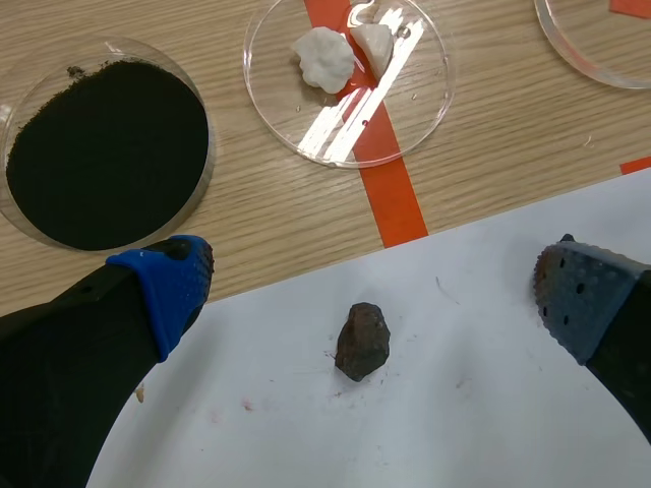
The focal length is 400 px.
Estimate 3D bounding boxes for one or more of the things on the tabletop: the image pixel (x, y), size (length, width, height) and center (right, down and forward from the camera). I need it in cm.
1. dark brown rock: [363, 347], [2.8, 1.7, 2.3], [1.4, 3.7, 15.3] cm

